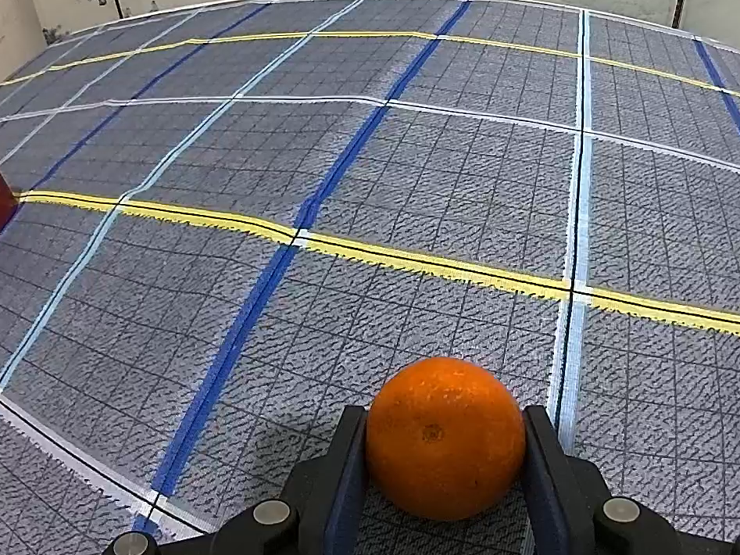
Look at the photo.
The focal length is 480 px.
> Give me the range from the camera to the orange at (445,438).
The depth is 10 cm.
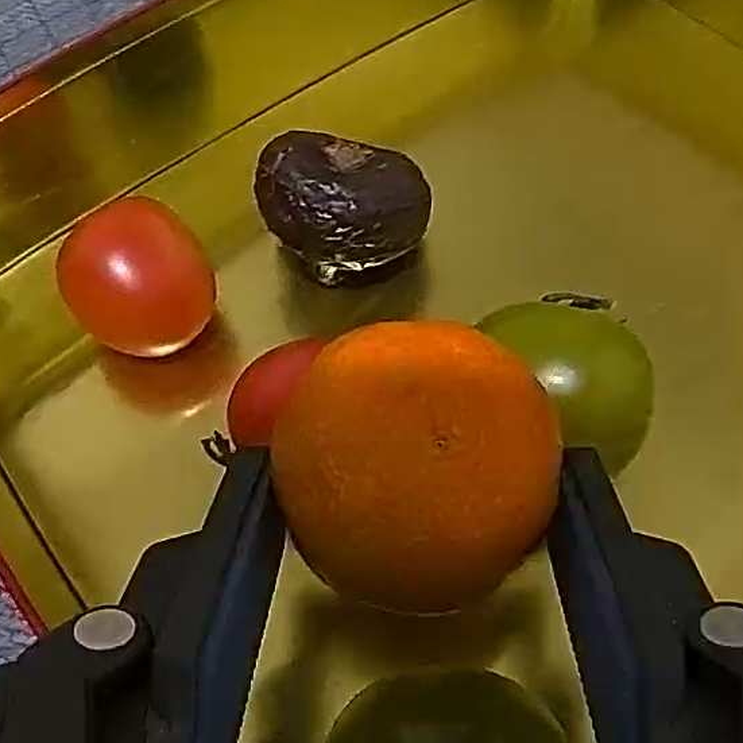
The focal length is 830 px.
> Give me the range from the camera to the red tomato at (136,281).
The depth is 16 cm.
